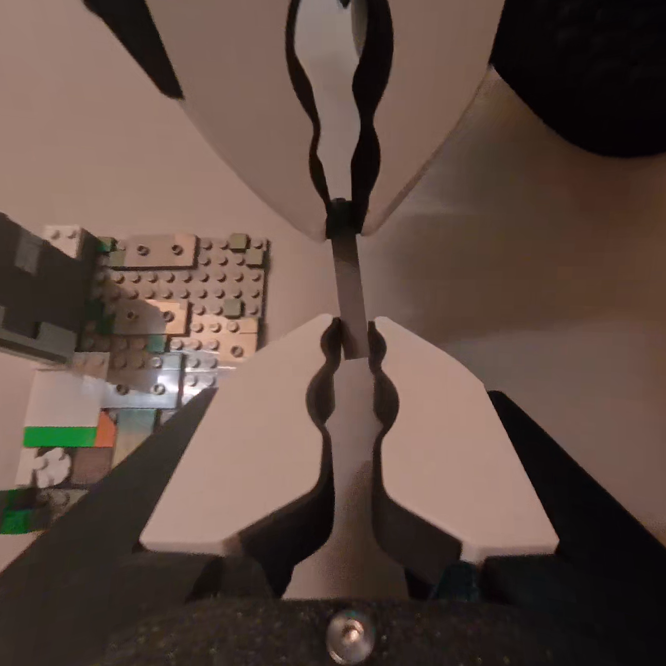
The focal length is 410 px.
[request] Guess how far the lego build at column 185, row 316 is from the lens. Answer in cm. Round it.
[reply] 19 cm
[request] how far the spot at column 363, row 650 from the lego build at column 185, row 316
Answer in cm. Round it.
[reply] 16 cm
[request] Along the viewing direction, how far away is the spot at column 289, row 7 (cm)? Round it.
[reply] 7 cm
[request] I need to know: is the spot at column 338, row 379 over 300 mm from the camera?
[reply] No
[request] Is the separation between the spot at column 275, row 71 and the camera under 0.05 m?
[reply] No
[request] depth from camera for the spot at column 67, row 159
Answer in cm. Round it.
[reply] 23 cm
